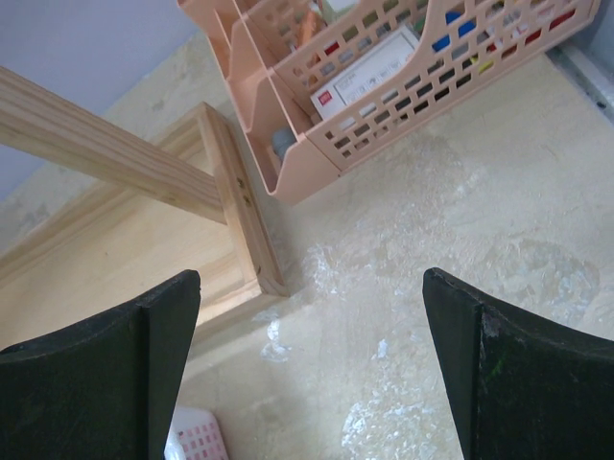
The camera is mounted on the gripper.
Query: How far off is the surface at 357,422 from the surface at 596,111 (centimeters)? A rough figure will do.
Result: Close to 33 cm.
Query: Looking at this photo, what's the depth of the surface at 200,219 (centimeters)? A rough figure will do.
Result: The camera is 45 cm from the surface at 200,219.
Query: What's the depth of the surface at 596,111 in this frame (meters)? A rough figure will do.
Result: It's about 0.30 m away.
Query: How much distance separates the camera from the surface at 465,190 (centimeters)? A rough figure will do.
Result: That's 33 cm.
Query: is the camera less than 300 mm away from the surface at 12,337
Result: No.
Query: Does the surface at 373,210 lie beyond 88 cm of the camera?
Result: No.
